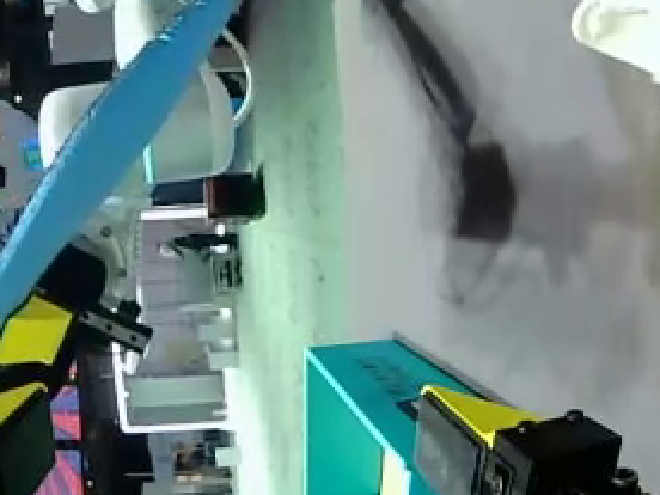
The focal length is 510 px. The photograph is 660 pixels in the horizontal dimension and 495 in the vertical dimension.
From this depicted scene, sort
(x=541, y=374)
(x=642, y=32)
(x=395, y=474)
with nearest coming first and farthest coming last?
1. (x=642, y=32)
2. (x=541, y=374)
3. (x=395, y=474)

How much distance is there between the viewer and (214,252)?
6.136 m

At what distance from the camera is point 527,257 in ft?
1.508

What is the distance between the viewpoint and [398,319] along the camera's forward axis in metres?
0.764

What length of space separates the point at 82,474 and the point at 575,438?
689.4 cm

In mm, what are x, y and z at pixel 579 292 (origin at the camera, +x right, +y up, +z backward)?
(212, -40, -391)

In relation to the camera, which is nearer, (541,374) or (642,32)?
(642,32)

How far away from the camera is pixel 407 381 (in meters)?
0.604

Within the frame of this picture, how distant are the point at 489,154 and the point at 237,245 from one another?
19.613ft

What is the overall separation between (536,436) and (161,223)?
6385 millimetres

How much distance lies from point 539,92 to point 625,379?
25.6cm

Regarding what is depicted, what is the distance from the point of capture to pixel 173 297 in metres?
6.169

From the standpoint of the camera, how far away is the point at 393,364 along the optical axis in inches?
26.15

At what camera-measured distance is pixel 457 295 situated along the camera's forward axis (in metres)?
0.588

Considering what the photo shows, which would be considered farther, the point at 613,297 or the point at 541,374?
the point at 541,374

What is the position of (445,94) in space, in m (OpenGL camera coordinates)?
(0.142, 0.180, -0.577)

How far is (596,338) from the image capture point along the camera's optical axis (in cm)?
37.1

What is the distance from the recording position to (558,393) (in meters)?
0.416

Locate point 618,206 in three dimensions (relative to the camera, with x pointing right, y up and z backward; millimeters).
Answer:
(223, 27, -343)

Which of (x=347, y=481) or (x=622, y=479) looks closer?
(x=622, y=479)

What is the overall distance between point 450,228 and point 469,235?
4.1 centimetres

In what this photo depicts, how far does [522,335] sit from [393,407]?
0.160 metres

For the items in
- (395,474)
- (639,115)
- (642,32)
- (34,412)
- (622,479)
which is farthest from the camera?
(395,474)
